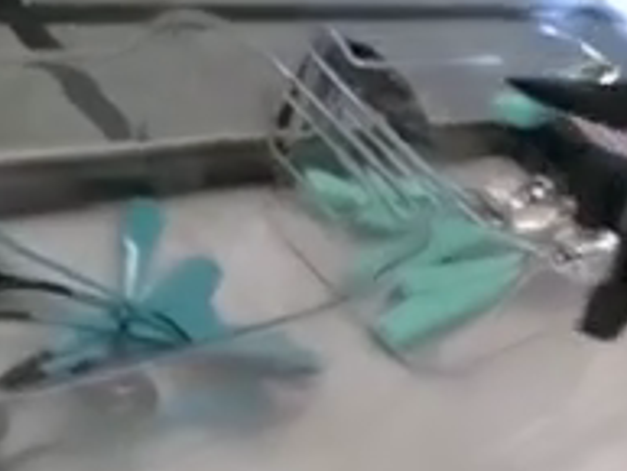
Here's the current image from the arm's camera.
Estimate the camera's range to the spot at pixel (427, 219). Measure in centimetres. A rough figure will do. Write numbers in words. sixty-six centimetres
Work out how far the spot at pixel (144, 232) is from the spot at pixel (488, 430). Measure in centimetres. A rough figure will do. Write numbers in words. twenty centimetres
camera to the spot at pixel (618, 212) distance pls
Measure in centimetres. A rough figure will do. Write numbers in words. fifty centimetres
